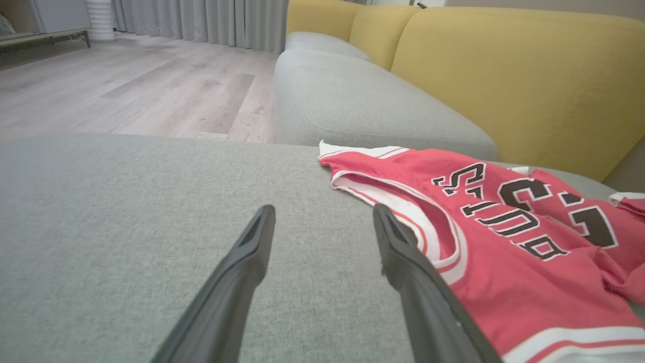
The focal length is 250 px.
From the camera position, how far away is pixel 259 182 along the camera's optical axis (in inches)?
10.31

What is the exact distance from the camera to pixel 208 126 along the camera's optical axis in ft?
3.876

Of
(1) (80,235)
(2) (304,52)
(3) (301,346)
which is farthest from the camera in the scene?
(2) (304,52)

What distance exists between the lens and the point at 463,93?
86.6 centimetres

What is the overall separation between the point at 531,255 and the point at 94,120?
5.009 feet

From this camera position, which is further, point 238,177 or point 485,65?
point 485,65

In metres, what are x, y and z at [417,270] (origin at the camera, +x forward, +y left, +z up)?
(0.075, -0.029, -0.024)

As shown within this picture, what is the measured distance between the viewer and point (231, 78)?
187.4cm

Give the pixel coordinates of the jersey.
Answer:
(504, 251)

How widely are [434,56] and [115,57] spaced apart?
236.4cm

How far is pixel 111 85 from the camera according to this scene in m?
1.405

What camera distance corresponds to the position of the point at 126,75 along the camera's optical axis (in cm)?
157.3

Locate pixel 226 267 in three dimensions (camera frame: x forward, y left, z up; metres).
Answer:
(0.073, 0.029, -0.022)

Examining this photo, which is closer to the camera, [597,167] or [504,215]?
[504,215]

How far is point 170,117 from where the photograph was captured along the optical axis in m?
1.198

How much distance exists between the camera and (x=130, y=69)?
5.589ft

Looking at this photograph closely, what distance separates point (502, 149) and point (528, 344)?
70.6 cm

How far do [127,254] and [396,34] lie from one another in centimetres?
171.0
